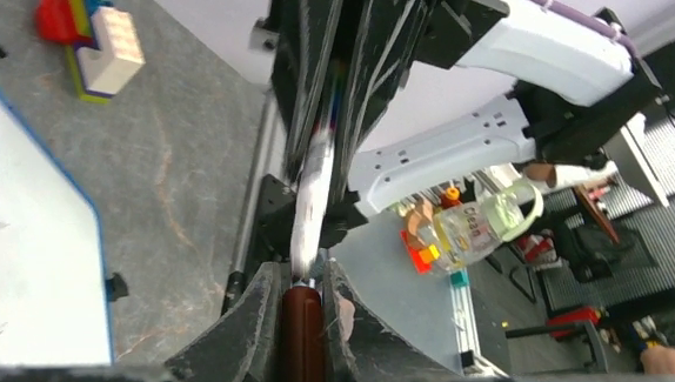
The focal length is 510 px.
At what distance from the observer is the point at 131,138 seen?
0.554 m

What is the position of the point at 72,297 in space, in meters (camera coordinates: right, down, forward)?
(-0.180, 0.073, 0.332)

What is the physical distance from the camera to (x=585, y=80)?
45.1 cm

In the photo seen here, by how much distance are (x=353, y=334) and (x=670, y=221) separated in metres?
4.851

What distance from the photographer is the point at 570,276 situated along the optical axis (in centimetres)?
434.5

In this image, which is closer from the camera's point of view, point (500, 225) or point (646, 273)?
point (500, 225)

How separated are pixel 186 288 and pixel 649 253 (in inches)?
175.70

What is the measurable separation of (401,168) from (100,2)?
364 mm

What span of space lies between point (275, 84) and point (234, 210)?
417 millimetres

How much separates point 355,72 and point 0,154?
0.219 meters

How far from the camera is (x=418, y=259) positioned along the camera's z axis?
971mm

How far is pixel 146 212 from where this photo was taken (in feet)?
1.717

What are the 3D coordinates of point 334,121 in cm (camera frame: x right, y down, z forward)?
(-0.1, -2.5, 18.9)

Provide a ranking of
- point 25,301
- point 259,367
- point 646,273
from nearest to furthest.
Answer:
1. point 259,367
2. point 25,301
3. point 646,273

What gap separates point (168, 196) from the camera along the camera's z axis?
0.558m

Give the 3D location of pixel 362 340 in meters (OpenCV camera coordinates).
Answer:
(0.004, 0.026, 0.087)

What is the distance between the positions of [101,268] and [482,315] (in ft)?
2.960

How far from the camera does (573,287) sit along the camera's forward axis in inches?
168.91

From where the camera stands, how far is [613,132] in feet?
1.641

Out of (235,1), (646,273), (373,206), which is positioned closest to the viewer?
(373,206)

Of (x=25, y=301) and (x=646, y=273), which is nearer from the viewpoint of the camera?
(x=25, y=301)

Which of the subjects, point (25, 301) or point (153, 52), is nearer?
point (25, 301)

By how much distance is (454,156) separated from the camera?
53.8 cm
